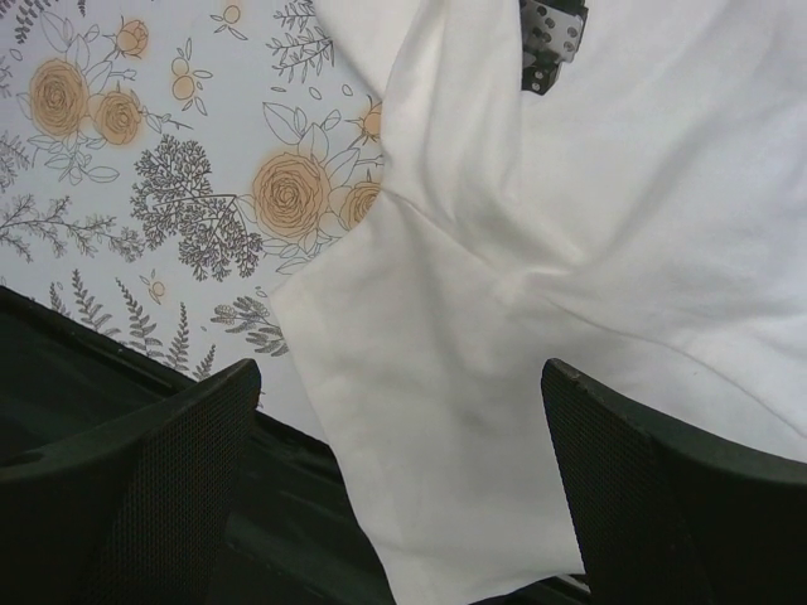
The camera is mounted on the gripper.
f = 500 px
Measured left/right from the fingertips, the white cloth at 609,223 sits 3.3 inches right.
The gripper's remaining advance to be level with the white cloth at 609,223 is 2.8 inches.
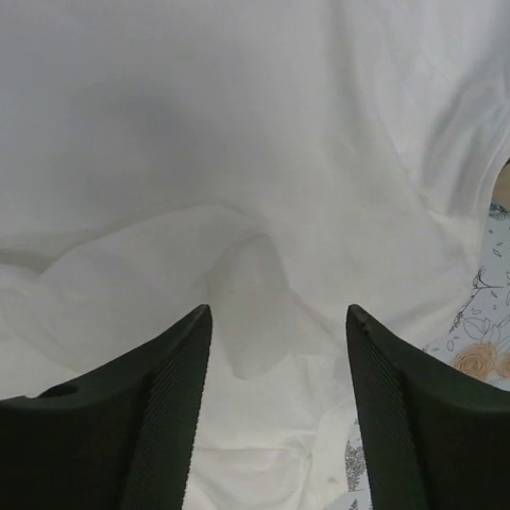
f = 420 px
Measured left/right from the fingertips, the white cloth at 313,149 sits 0.7 inches right.
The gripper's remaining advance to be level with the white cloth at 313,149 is 3.6 inches.
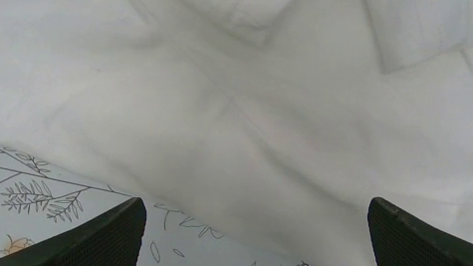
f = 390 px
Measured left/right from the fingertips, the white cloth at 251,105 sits 0.1 inches left.
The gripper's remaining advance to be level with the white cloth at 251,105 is 2.6 inches.
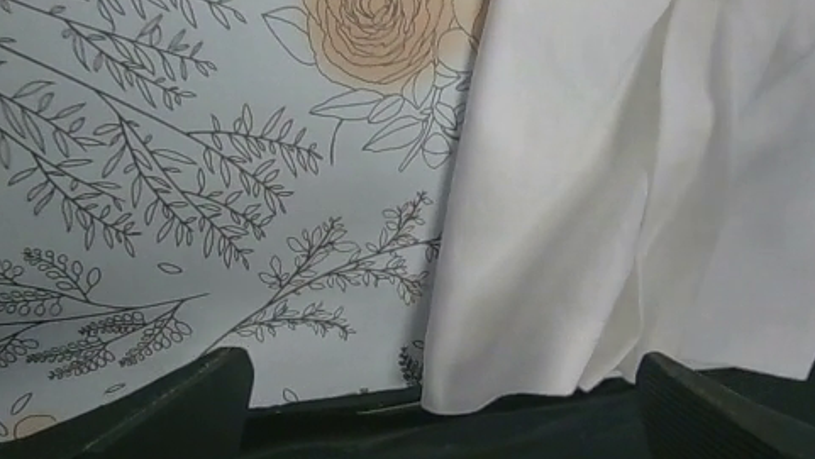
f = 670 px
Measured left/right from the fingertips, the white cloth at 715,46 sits 3.3 inches right.
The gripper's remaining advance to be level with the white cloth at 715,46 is 4.2 inches.
